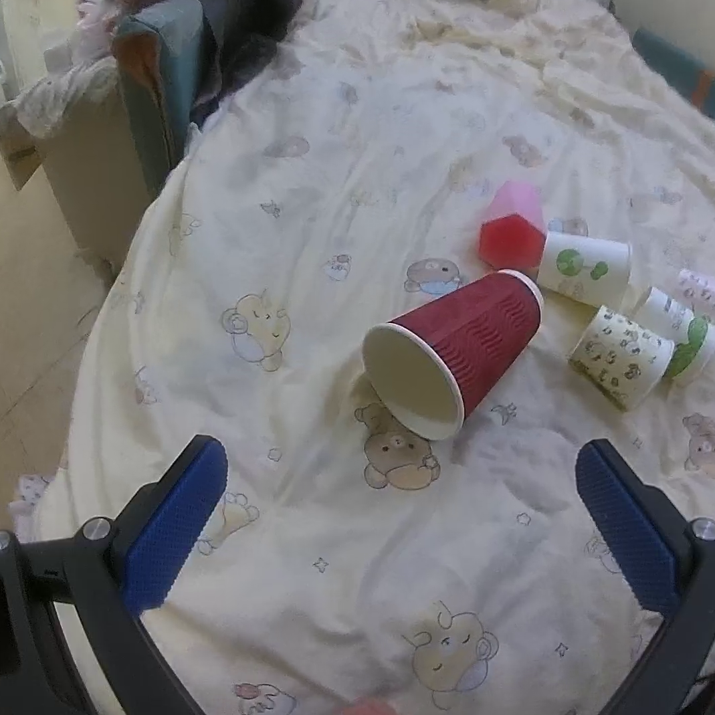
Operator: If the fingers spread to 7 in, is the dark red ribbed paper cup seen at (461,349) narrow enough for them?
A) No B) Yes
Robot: B) Yes
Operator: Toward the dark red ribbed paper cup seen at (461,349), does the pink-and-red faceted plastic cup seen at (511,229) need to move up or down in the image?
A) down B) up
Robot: A) down
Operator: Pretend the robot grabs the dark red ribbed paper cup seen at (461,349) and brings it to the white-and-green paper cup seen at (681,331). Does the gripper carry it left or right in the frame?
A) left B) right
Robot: B) right
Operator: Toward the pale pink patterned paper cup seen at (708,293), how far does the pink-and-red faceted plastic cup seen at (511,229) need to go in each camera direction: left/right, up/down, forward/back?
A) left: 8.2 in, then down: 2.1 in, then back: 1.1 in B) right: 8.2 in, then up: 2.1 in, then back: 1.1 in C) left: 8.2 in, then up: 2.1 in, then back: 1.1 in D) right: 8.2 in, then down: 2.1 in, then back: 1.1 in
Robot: D) right: 8.2 in, then down: 2.1 in, then back: 1.1 in
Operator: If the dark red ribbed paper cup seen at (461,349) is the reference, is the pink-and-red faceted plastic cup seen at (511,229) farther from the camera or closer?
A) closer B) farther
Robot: B) farther
